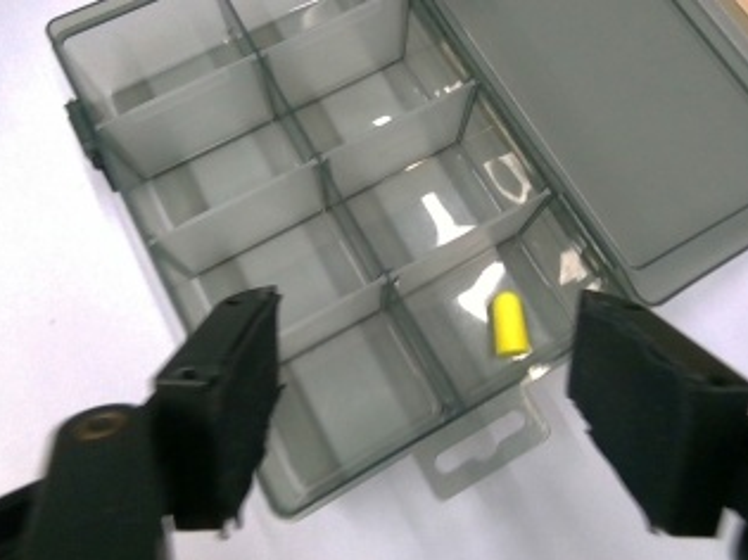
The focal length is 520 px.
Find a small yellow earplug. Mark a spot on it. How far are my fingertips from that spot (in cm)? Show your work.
Where the fingertips would meet: at (415, 314), depth ≈ 11.2 cm
Small yellow earplug: at (506, 307), depth ≈ 19.7 cm
Ahead = object depth − fingertip depth = 19.7 − 11.2 = 8.5 cm
Right of the fingertips ≈ 4.2 cm
Down from the fingertips ≈ 0.2 cm
Distance = √(ahead² + right² + down²) = √(8.5² + 4.2² + 0.2²) = 9.5 cm
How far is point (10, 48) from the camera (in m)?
0.24
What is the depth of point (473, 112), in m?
0.22
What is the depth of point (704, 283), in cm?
21.1
